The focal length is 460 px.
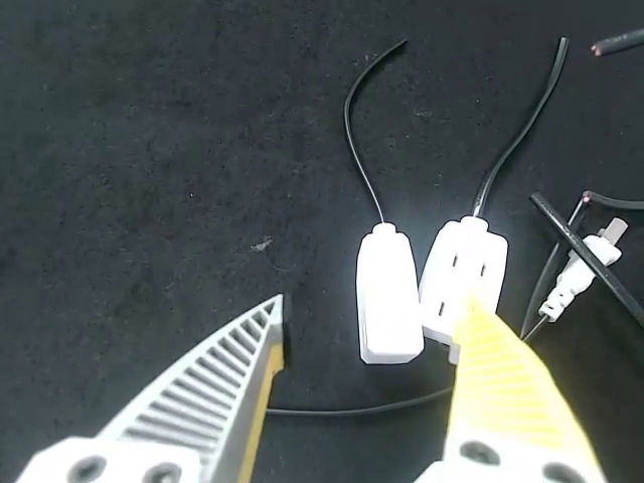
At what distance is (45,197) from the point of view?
0.203 metres

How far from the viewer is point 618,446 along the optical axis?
178 mm

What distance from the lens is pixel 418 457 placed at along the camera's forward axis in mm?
174

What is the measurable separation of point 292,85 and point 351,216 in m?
0.075

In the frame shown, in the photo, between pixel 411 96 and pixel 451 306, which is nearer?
pixel 451 306

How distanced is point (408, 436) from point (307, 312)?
0.200 feet

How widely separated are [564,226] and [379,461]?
0.126 meters

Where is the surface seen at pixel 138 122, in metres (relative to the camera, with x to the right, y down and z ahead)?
(-0.082, -0.054, 0.217)

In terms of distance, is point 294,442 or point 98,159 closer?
point 294,442

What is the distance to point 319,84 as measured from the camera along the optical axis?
22.8 cm

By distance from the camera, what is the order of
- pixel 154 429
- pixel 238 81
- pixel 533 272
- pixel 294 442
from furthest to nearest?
pixel 238 81 → pixel 533 272 → pixel 294 442 → pixel 154 429

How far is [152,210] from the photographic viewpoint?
20.3cm

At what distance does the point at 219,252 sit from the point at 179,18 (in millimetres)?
131

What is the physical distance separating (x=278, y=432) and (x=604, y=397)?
0.429ft

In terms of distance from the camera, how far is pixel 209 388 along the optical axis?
0.092 meters

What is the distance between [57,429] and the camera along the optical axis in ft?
0.567

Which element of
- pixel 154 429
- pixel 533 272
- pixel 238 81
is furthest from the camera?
pixel 238 81

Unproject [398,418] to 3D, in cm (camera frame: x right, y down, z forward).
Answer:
(3.4, 7.1, 17.8)

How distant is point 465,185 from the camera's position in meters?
0.213

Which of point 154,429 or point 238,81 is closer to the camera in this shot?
point 154,429

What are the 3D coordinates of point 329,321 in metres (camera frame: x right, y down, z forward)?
(0.007, 0.035, 0.189)

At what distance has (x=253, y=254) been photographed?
198mm

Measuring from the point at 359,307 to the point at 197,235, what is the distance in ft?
0.251
